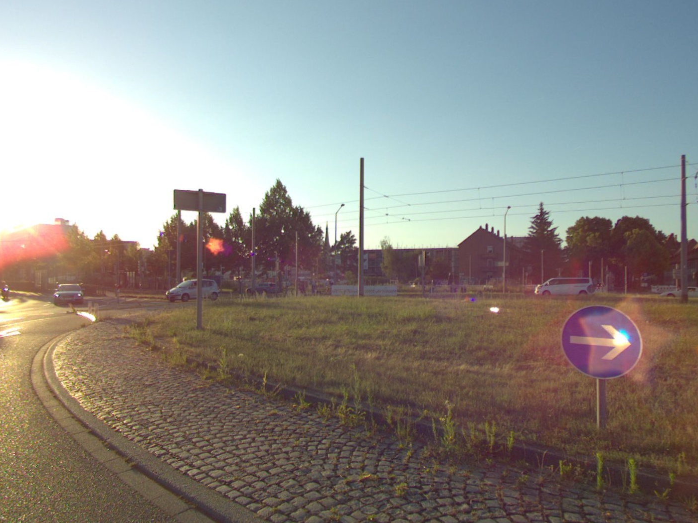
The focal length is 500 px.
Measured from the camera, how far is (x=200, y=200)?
1116 centimetres

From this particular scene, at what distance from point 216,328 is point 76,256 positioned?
182 feet

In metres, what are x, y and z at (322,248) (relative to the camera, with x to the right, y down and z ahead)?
(-3.68, -1.70, 68.16)

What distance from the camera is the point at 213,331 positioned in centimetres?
1046

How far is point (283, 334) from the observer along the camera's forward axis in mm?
10204

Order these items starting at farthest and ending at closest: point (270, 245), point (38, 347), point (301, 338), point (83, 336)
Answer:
1. point (270, 245)
2. point (83, 336)
3. point (38, 347)
4. point (301, 338)

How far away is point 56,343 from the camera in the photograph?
10502 mm

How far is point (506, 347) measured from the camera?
26.7 feet

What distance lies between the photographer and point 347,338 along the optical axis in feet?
30.6

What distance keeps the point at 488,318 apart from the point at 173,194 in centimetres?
850

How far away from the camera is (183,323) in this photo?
12.8 meters

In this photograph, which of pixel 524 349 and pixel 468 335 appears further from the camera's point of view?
pixel 468 335

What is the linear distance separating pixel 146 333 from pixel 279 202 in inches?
2231

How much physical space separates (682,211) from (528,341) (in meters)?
28.8

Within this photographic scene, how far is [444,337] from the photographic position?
30.9ft

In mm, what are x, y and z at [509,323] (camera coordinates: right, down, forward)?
(3831, 1432, 12262)

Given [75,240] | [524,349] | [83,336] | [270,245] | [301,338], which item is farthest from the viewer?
[270,245]

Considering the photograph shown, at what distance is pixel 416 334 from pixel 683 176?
96.5 feet

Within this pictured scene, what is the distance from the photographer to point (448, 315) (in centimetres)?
1431

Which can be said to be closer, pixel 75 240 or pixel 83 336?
pixel 83 336

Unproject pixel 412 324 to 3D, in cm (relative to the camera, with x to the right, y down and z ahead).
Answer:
(150, 148, 1218)

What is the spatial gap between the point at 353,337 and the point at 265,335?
188cm

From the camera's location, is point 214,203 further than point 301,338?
Yes
